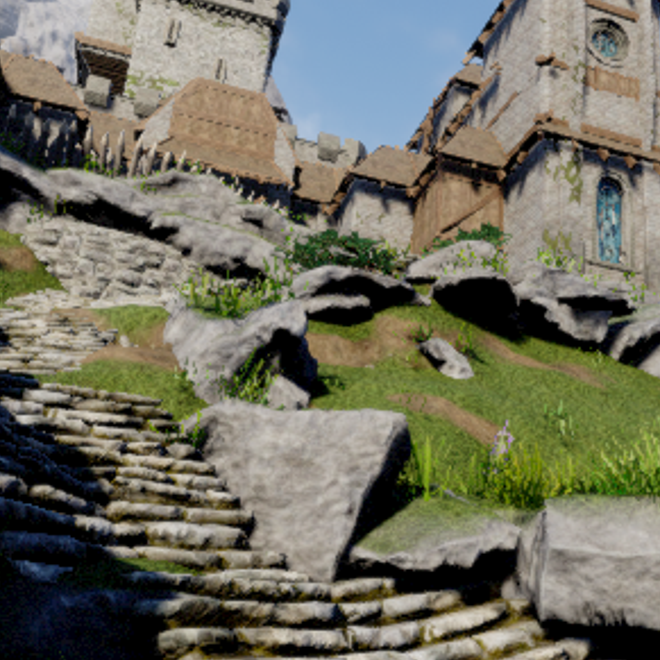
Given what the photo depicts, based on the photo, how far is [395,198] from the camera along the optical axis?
33321 mm

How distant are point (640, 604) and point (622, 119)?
93.4 feet

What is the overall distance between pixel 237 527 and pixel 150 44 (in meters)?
55.0

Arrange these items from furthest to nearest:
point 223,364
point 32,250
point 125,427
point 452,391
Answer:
point 32,250 → point 452,391 → point 223,364 → point 125,427

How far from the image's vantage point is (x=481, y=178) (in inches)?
1226

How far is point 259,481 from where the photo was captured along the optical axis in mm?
7654

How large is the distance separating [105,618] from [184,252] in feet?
56.1

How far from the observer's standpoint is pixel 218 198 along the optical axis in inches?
883

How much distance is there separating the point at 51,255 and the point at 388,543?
1545cm

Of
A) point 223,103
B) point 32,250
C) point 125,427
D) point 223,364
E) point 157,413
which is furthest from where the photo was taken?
point 223,103

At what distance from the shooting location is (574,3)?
30907 millimetres

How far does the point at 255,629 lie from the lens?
15.6ft

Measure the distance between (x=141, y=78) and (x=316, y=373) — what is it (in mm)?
48818

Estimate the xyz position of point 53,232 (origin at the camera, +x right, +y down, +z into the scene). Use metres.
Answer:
(-7.33, -2.54, 19.79)

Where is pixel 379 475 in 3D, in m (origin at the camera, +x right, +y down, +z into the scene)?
(0.51, 1.47, 7.19)

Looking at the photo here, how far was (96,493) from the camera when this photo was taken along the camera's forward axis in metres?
6.59

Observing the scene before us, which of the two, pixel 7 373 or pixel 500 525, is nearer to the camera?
pixel 500 525

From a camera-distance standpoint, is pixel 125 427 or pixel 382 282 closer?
pixel 125 427

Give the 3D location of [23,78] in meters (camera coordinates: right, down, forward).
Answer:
(-12.44, -10.19, 30.79)

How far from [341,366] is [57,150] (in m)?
14.6

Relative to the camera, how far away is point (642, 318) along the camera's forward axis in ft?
57.5

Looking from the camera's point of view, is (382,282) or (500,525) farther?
(382,282)

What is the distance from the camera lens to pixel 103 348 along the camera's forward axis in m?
10.7
